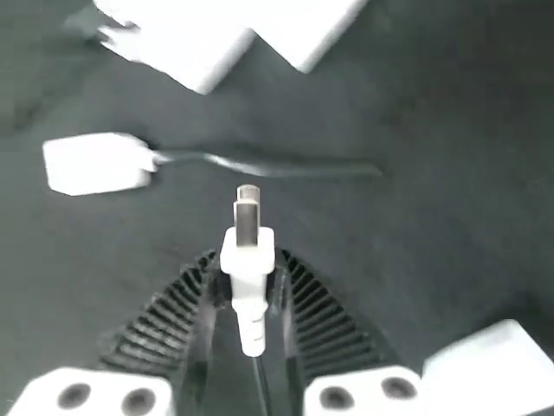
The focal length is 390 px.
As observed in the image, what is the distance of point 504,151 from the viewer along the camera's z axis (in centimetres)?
17.1

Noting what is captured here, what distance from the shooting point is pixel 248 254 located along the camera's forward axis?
0.12 meters

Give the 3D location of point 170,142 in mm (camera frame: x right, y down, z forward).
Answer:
(-59, -35, 229)

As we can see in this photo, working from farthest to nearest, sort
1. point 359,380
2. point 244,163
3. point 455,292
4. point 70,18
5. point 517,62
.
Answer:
point 70,18 → point 244,163 → point 455,292 → point 517,62 → point 359,380

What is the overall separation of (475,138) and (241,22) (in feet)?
0.41

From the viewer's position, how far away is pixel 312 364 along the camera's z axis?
8.3 centimetres

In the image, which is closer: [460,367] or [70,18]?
[460,367]

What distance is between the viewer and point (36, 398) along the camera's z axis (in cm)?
7.2

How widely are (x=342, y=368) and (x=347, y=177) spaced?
4.93 inches

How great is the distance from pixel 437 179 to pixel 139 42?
158mm

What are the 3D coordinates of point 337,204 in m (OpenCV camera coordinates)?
(0.033, 0.001, 0.201)

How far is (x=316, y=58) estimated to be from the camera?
0.630ft

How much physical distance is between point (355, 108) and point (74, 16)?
7.12 inches

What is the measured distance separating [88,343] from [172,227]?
4.68 inches

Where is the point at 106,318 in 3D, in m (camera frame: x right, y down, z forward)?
(-0.113, 0.080, 0.270)

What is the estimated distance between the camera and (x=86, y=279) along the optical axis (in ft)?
0.89

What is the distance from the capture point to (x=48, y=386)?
74 millimetres

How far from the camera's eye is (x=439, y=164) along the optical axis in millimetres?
181

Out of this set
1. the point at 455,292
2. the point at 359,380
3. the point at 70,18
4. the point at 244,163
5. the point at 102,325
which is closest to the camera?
the point at 359,380

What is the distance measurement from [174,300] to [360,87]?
135 millimetres

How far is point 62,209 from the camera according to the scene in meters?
0.27

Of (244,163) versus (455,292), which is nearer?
(455,292)
